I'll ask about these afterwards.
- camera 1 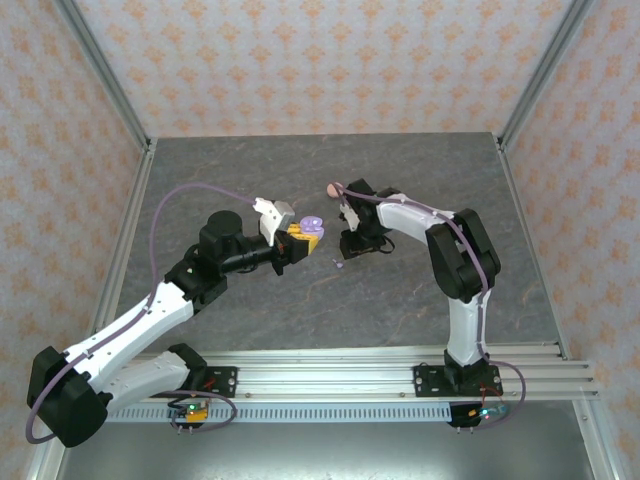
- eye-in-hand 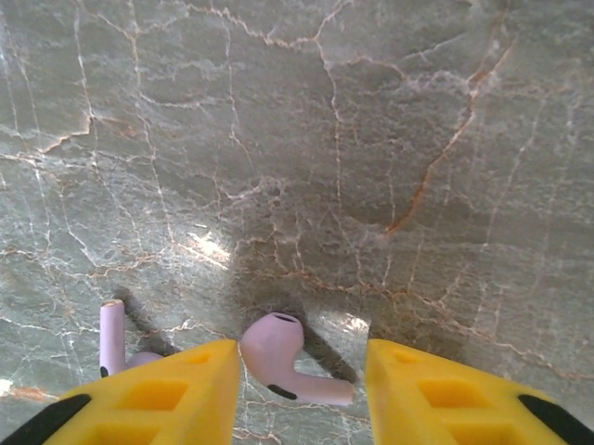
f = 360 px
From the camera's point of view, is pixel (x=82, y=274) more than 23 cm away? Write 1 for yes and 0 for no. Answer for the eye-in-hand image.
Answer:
0
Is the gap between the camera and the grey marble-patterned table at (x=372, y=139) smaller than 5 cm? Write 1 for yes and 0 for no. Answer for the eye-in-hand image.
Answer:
0
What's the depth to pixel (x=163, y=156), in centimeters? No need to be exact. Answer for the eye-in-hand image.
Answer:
9 cm
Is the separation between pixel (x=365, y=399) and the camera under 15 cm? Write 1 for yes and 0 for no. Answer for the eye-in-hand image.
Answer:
1
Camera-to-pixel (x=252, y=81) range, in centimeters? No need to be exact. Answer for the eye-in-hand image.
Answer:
8 cm
